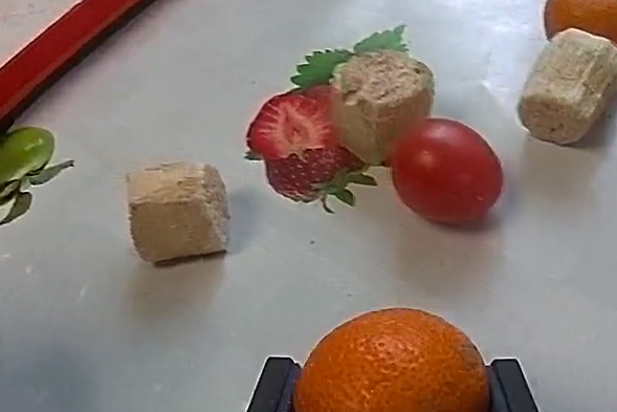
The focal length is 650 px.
Question: To get the beige block located at (175,204) more centred, should the arm rotate the camera a bit right? Format: JSON
Answer: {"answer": "no"}

Question: Going to the tomato located at (449,176) after the beige block located at (175,204), would the gripper head right or left? Format: JSON
Answer: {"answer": "right"}

